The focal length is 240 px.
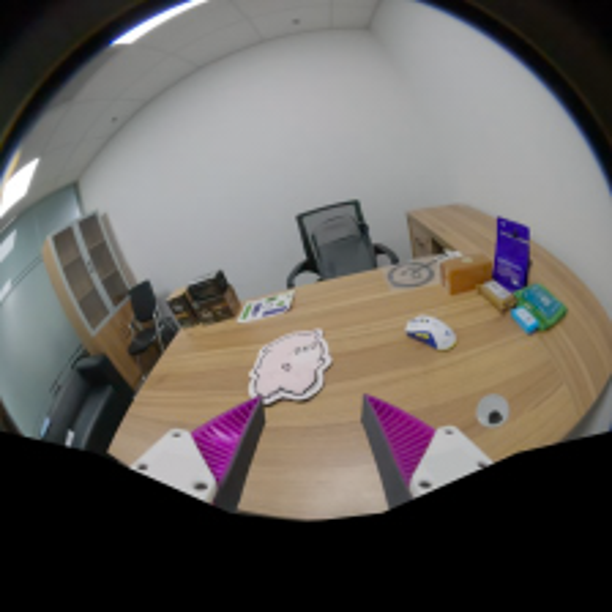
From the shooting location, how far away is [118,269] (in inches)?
78.95

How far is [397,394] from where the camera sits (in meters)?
0.39

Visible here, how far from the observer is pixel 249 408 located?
0.437ft

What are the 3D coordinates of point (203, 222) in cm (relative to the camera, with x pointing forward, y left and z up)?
(189.8, 91.4, 73.5)

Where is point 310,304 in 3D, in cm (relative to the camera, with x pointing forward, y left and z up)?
(75.8, -1.2, 0.3)

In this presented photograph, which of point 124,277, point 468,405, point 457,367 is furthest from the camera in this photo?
point 124,277

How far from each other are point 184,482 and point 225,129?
6.968 ft

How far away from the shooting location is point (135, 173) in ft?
5.29

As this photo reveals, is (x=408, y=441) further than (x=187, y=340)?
No

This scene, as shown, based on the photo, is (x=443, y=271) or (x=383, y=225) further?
(x=383, y=225)

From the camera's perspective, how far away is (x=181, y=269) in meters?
2.15

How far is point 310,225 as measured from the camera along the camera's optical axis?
147.5 cm

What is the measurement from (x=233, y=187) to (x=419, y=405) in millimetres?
1953

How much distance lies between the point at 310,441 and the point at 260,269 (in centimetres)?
186.0

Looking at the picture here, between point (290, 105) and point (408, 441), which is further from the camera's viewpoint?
point (290, 105)

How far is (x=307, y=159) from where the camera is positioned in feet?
5.16

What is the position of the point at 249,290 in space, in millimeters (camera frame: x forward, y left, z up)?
(2215, 532, 137)

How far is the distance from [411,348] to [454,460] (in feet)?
1.44

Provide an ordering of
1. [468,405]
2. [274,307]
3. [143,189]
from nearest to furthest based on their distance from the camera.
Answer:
[468,405]
[274,307]
[143,189]

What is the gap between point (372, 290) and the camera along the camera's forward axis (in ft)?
2.32

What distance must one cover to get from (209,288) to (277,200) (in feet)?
4.09

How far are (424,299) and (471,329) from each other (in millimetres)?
172

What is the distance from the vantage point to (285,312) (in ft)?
2.50
